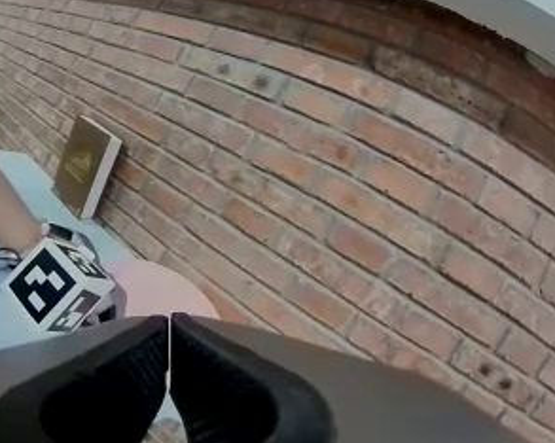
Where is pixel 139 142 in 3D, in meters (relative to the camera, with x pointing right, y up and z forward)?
(-0.312, 0.180, 0.589)

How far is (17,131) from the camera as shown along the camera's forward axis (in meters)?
0.699

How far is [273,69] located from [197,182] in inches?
10.78

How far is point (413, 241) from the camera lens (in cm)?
50.6

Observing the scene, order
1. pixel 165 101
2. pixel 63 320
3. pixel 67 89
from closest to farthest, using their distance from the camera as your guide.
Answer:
pixel 63 320, pixel 165 101, pixel 67 89

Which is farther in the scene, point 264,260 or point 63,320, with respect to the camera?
point 264,260

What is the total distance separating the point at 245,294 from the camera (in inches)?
22.60

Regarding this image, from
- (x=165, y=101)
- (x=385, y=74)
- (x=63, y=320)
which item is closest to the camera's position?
(x=63, y=320)

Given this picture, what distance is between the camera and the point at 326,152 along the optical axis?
1.694 ft

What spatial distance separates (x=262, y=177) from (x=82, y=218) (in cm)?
45.1

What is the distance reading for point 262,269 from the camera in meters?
0.563

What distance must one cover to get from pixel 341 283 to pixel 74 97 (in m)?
0.823

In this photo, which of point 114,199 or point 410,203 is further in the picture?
point 114,199

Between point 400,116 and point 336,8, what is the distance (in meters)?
0.233

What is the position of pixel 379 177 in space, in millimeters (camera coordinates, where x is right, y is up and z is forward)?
(175, 70, 505)

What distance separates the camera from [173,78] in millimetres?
555

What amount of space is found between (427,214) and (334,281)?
0.190 m

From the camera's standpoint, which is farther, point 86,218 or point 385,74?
point 86,218

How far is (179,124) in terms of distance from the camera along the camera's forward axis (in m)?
0.564

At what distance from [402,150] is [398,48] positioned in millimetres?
179

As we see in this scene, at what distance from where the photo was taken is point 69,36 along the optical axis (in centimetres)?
60.8

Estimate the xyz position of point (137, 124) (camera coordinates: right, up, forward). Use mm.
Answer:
(-319, 228, 585)

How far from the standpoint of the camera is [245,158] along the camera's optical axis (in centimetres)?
54.5
